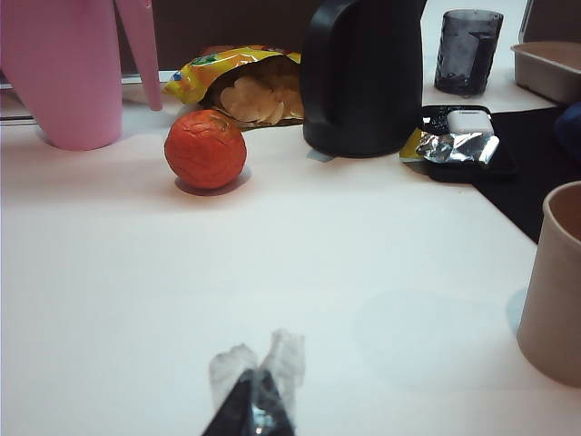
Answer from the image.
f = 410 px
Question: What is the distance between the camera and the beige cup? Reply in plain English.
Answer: Relative to the camera, the beige cup sits at a depth of 20.6 cm.

